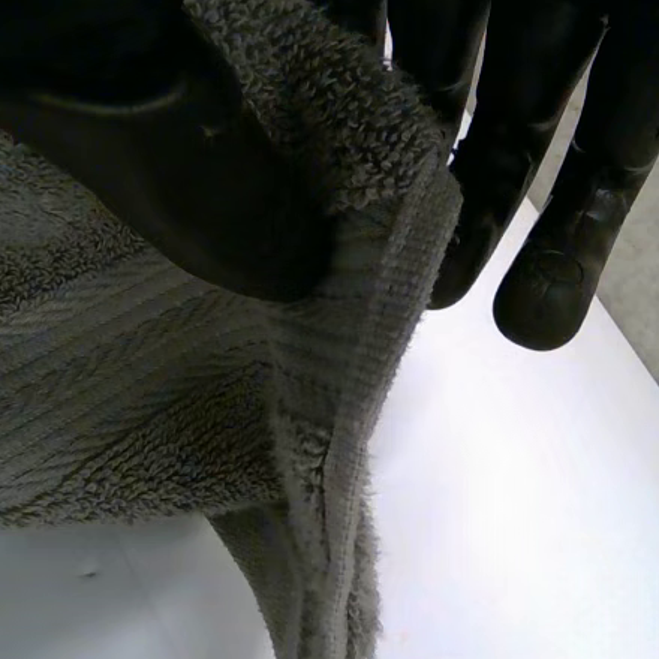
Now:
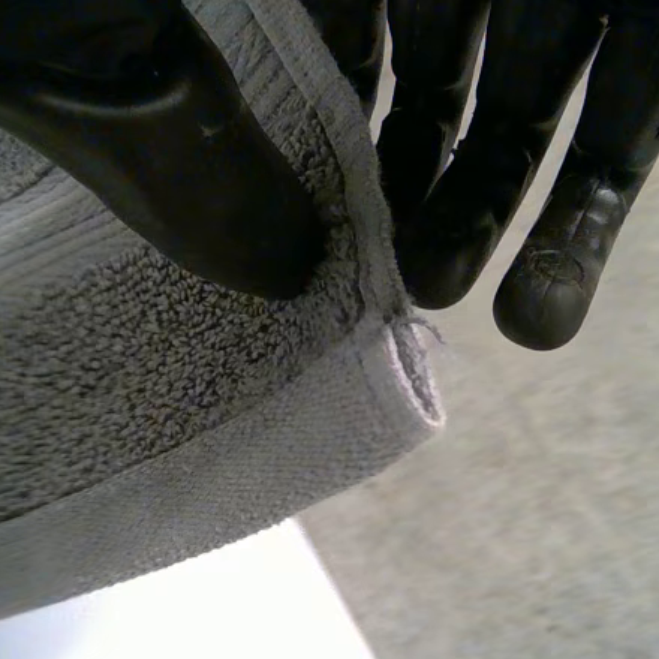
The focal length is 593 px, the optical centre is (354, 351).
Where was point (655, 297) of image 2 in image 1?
out of view
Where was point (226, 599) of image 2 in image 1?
[631, 458]
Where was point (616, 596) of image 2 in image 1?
out of view
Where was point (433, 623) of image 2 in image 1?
out of view
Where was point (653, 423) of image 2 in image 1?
out of view
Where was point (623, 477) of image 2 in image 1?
out of view
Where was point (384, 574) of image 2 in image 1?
out of view
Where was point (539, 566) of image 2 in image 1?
out of view
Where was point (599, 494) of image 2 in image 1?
out of view
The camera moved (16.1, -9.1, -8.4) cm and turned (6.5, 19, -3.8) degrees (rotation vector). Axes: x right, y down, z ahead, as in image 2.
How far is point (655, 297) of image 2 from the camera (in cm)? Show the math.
Same point in image 1: out of view, so can't triangulate
Depth by eye ≈ 58.9 cm
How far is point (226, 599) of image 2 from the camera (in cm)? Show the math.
Same point in image 1: (631, 458)
Lens distortion: small
Corrected for the turn = (631, 458) rotated by (-6.5, -19, 3.8) degrees = (412, 528)
Parallax in x = 412 - 226 = 186 px
Pixels from centre = 412 - 354 = 58 px
Depth = (focal length × move right - pixels from centre × move ahead) / parallax = (593 × 16.1 - 58 × (-8.4)) / 186 = (9547.3 - (-487.2)) / 186 = 10034.5 / 186 = 53.9 cm
